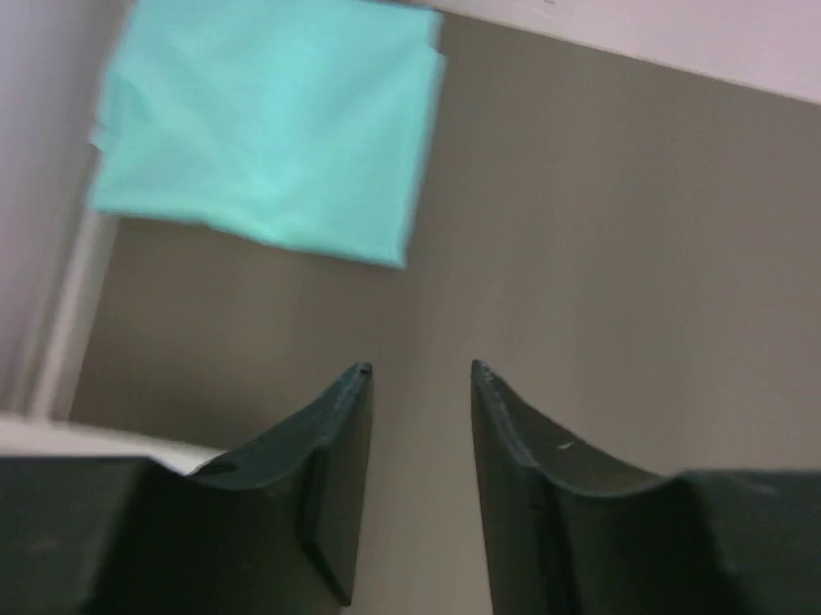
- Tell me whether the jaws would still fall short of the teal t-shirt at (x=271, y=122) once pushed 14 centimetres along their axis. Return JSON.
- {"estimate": true}
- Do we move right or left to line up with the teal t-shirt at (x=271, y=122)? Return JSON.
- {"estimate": "left"}
